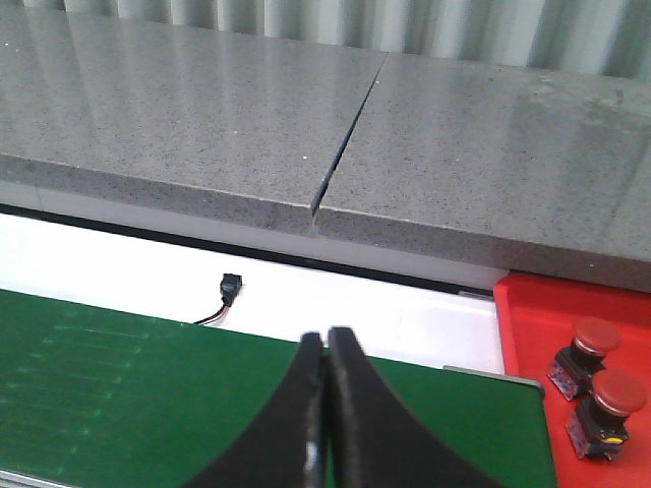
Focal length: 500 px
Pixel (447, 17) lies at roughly 98.0 centimeters from the camera.
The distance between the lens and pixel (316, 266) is 60.6 centimeters.
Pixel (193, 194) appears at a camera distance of 56.7 centimeters.
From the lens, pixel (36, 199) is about 65.0 centimeters away.
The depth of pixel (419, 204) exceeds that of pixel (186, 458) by 21.9 centimeters.
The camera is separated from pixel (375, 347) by 51.1 centimeters.
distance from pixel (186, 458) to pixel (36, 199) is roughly 46.2 centimeters
